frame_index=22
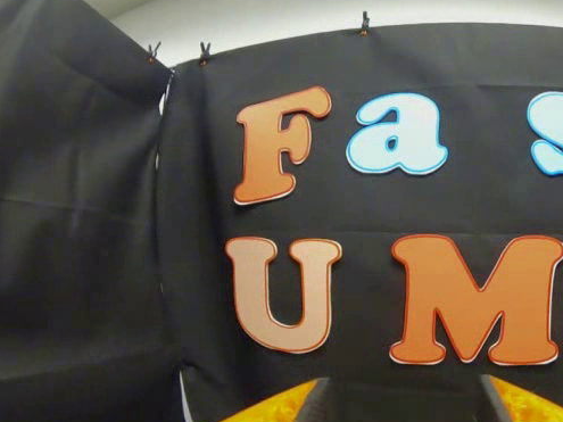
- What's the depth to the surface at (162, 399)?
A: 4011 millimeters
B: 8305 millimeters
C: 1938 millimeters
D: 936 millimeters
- D
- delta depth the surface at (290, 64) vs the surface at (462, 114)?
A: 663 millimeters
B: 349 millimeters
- B
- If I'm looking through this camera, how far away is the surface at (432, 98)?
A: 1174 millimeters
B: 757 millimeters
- B
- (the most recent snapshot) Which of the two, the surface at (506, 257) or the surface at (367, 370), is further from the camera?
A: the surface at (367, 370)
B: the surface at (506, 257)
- A
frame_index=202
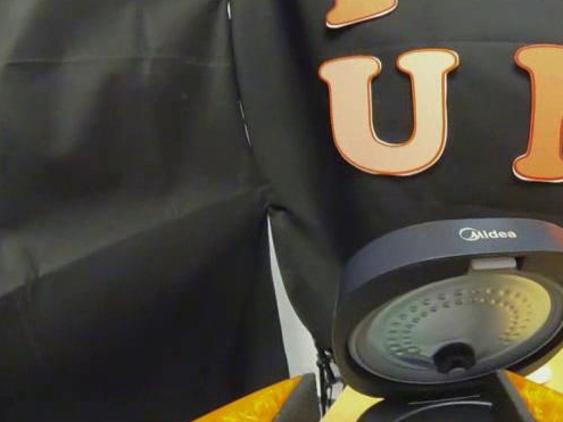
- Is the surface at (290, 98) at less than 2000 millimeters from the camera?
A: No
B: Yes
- B
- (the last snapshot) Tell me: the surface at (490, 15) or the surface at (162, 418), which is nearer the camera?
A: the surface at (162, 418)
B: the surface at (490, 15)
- B
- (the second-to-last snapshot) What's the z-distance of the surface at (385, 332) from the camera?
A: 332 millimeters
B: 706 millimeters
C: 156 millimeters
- B
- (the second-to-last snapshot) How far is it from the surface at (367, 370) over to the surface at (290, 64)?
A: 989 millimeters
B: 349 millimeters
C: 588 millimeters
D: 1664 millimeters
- A
